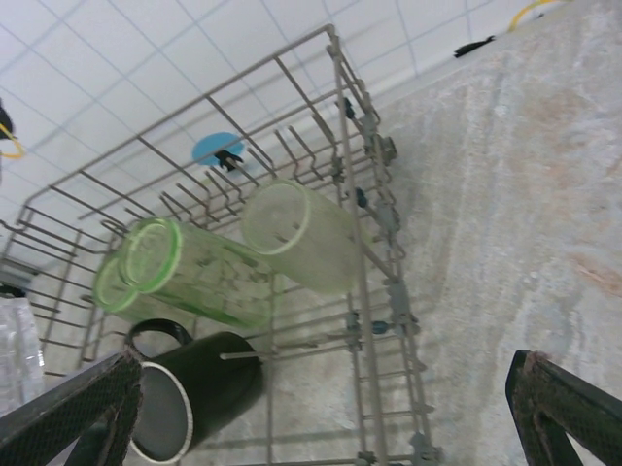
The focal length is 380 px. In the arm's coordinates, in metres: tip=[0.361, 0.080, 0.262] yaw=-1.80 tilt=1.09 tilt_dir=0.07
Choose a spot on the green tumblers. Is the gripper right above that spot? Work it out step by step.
Green tumblers: at (185, 272)
Spot straight below the gripper: (489, 436)
Error right in the image ≈ -0.172 m
Error up in the image ≈ 0.109 m
Image right, in the arm's axes = (cos(yaw), sin(yaw)) = (cos(-1.80), sin(-1.80)) = (-0.227, -0.974)
Image up, in the arm's axes = (-sin(yaw), cos(yaw)) = (0.974, -0.227)
Move = error right * image right + error up * image up = -0.172 * (-0.227, -0.974) + 0.109 * (0.974, -0.227) = (0.145, 0.143) m
New position = tip + move = (0.361, 0.080) + (0.145, 0.143) = (0.506, 0.223) m
Length of the move = sqrt(0.145^2 + 0.143^2) = 0.204 m
Lined up (within 0.02 m)? 0.204 >= 0.02, so no
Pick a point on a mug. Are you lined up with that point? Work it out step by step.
Mug: at (194, 388)
Spot straight below the gripper: (489, 436)
Error right in the image ≈ -0.187 m
Error up in the image ≈ 0.031 m
Image right, in the arm's axes = (cos(yaw), sin(yaw)) = (cos(-1.80), sin(-1.80)) = (-0.227, -0.974)
Image up, in the arm's axes = (-sin(yaw), cos(yaw)) = (0.974, -0.227)
Move = error right * image right + error up * image up = -0.187 * (-0.227, -0.974) + 0.031 * (0.974, -0.227) = (0.073, 0.175) m
New position = tip + move = (0.361, 0.080) + (0.073, 0.175) = (0.434, 0.255) m
Length of the move = sqrt(0.073^2 + 0.175^2) = 0.190 m
Lined up (within 0.02 m)? 0.190 >= 0.02, so no
